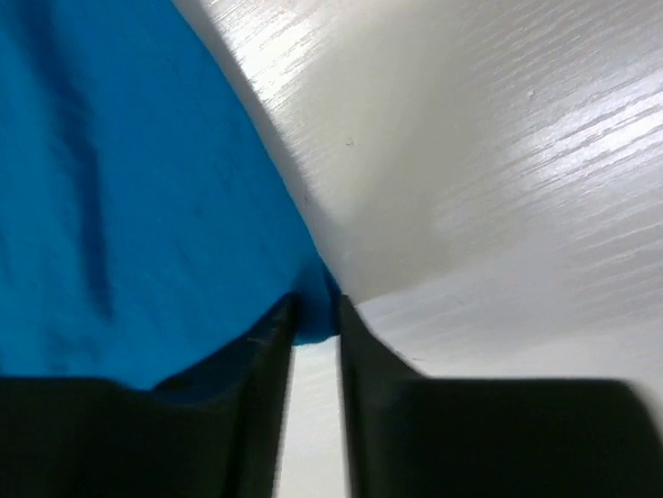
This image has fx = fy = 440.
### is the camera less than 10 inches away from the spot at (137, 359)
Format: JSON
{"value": true}

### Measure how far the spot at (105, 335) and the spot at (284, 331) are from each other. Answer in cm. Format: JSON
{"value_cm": 9.6}

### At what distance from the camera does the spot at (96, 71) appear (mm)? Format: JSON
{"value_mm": 119}

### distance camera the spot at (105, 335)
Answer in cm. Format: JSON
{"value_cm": 17.1}

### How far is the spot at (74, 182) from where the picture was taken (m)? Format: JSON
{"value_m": 0.138}

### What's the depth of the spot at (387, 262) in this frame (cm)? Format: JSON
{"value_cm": 14.2}

